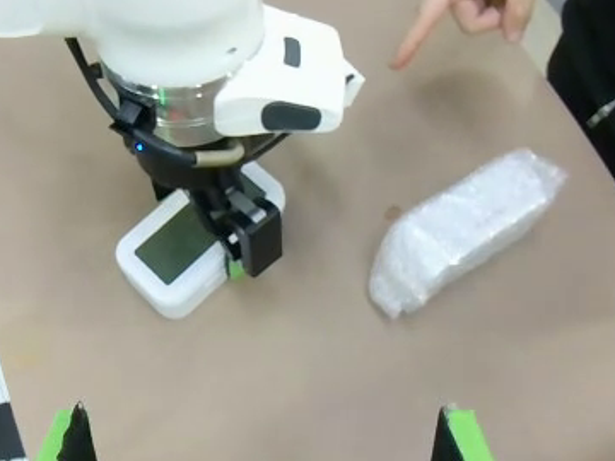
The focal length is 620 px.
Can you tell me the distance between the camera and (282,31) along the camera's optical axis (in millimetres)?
318

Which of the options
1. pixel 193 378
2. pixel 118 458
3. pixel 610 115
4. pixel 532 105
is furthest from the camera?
pixel 610 115

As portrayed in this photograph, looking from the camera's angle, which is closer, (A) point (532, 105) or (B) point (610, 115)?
(A) point (532, 105)

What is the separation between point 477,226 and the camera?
1.504ft

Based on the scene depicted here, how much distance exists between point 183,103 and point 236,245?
13.8cm

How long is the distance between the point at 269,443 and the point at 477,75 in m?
0.416

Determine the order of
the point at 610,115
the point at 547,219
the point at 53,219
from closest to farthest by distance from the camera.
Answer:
1. the point at 53,219
2. the point at 547,219
3. the point at 610,115

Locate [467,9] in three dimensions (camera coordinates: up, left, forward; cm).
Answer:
(18.7, -13.9, 49.7)

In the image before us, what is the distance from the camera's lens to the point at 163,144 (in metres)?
0.330

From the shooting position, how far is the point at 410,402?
475 mm

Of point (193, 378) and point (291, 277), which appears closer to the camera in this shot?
point (193, 378)

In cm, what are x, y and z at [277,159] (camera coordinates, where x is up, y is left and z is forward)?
(6.3, 2.6, 55.3)

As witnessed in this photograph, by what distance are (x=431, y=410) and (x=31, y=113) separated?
1.483ft

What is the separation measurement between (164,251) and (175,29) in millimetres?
243

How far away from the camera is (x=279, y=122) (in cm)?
31.4

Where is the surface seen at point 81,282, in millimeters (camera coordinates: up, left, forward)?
(-43, 186, 488)

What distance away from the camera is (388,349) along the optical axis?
1.610 feet

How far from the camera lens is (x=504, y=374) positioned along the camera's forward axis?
19.35 inches

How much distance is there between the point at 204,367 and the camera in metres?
0.470

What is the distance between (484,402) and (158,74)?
36.6cm

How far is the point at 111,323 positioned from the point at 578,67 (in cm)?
59.8

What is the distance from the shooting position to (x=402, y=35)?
24.81 inches

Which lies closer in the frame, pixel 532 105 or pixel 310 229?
pixel 310 229
